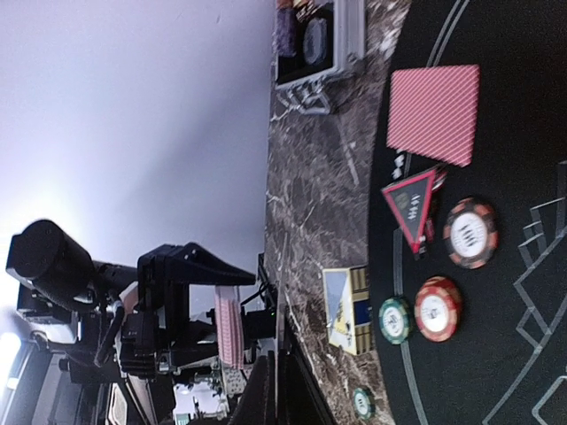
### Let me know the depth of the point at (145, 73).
55.3 cm or so.

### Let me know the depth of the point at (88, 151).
57.6 cm or so.

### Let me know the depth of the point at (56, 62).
48.5 cm or so.

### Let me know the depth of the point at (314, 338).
43.4 cm or so.

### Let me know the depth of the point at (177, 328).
27.8 cm or so.

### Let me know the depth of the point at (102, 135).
57.4 cm or so.

